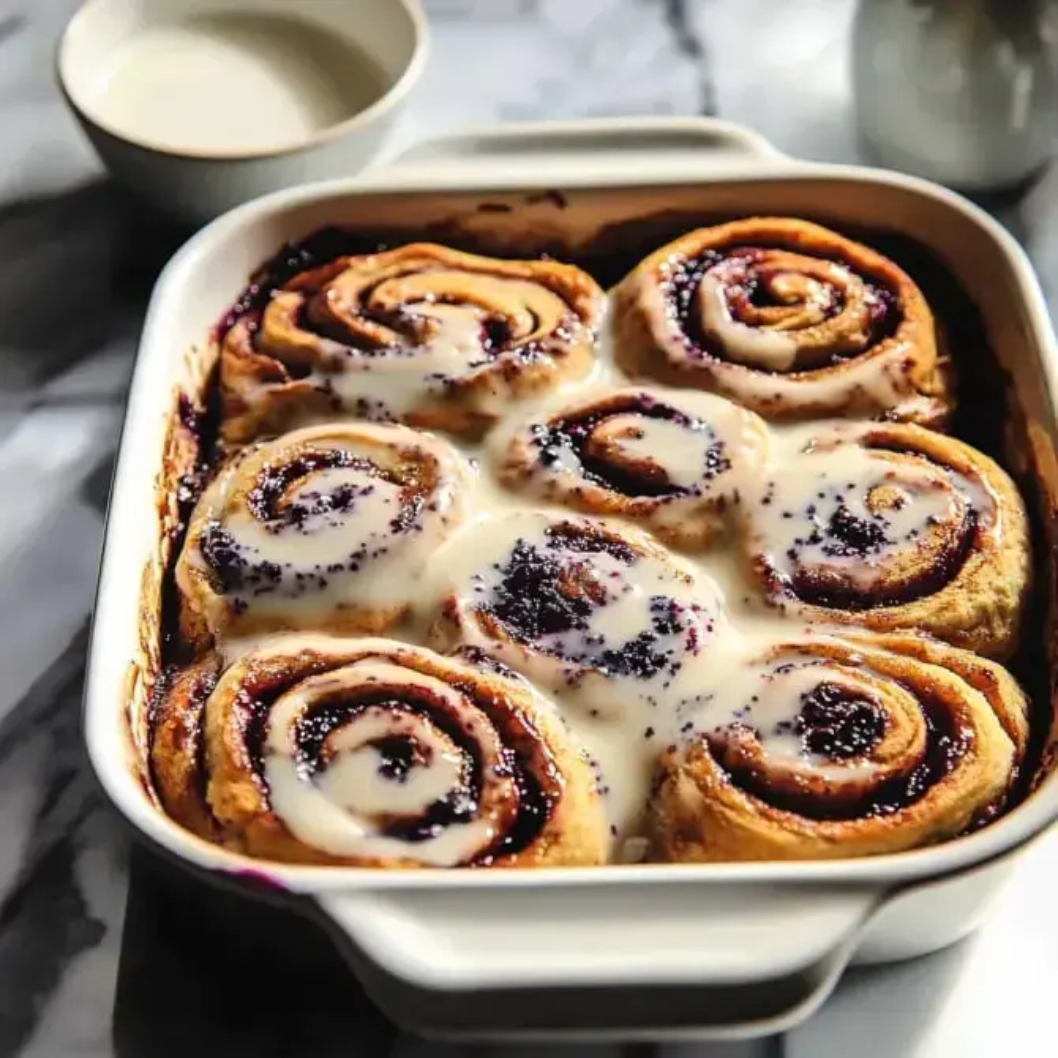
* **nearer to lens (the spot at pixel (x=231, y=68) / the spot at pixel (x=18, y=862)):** spot at pixel (x=18, y=862)
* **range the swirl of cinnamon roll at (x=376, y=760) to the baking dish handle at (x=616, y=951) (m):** 0.096
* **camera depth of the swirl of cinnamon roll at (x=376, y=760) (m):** 0.632
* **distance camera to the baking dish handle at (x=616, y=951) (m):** 0.568
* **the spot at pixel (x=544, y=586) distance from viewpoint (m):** 0.682
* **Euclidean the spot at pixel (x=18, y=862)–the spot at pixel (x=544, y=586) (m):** 0.177
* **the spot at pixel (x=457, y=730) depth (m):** 0.639
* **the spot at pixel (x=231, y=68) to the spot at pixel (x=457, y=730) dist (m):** 0.363
